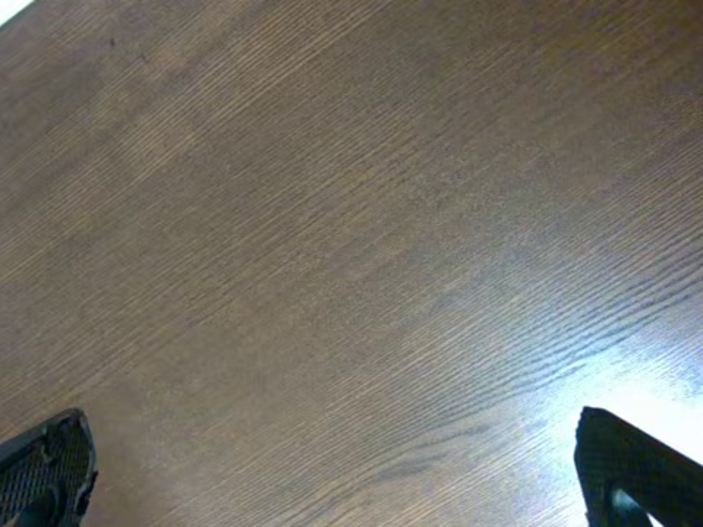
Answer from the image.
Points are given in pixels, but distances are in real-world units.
The spot at pixel (x=674, y=381) lies at a distance from the spot at pixel (x=382, y=65) of about 285 mm.
The camera sees the spot at pixel (x=176, y=154) at a depth of 320 mm.
The estimated depth of the spot at pixel (x=155, y=183) from the camera is 321 mm.
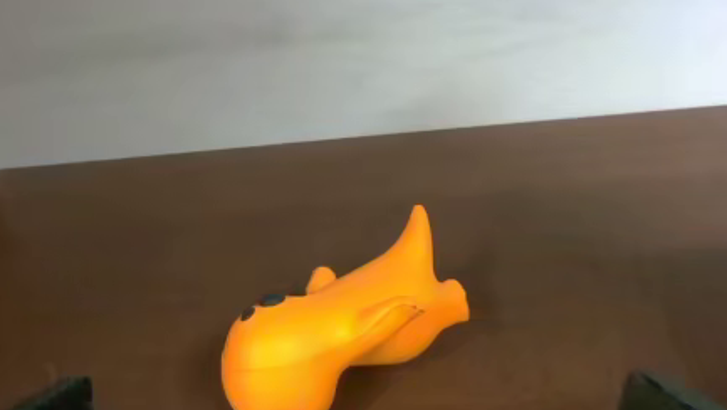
The spot at pixel (x=78, y=59) lies at a distance from the spot at pixel (x=329, y=170) of about 322 mm.
The camera sees the spot at pixel (x=185, y=264) at a depth of 448 mm.
The estimated depth of the spot at pixel (x=444, y=128) from the camera is 620 mm.
